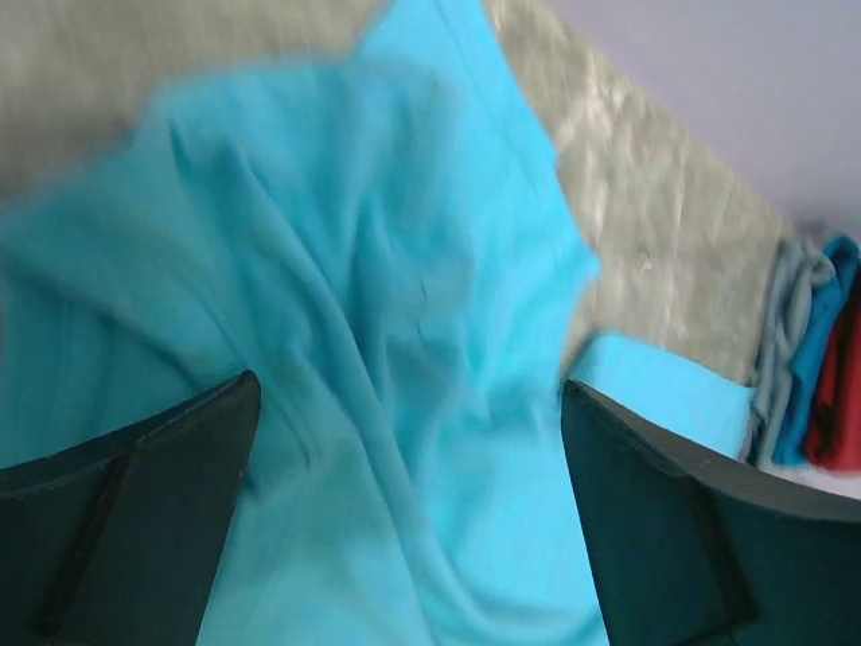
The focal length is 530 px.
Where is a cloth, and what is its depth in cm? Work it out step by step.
Location: (832, 295)
Opposite edges: (784, 463), (844, 236)
Apparent size = √((844 − 784)² + (463 − 236)²) = 235 px
Actual size ≈ 22.7 cm
Distance from the camera = focal length × actual size / apparent size = 530 × 22.7 / 235 = 51.2 cm
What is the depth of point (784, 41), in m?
0.23
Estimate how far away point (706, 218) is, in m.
0.38
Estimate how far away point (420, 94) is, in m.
0.19
